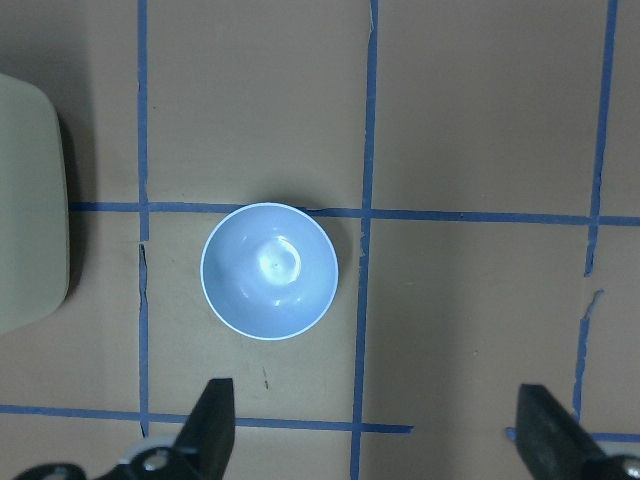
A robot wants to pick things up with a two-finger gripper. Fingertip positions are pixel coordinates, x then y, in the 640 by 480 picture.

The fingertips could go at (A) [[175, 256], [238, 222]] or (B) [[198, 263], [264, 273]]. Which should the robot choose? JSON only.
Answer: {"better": "B", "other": "finger_hits_object"}

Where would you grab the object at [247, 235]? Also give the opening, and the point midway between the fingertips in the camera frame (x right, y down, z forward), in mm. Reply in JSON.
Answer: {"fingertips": [[192, 268], [270, 279]], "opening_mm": 83, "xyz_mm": [-96, 34, 488]}

